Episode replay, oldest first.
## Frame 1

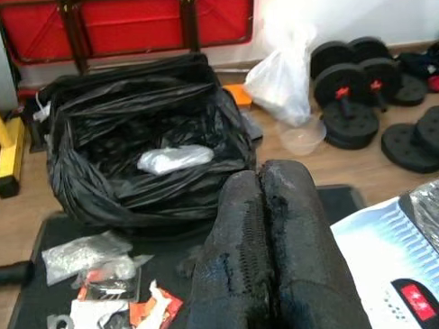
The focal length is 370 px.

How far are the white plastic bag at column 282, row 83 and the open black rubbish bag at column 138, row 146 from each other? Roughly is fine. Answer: 0.6 meters.
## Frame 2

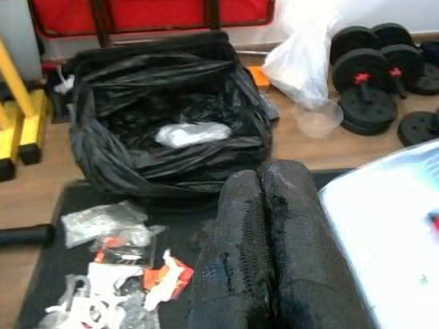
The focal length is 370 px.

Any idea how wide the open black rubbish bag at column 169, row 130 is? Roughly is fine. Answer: 0.5 meters.
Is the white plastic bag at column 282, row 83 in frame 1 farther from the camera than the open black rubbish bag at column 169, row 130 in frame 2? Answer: Yes.
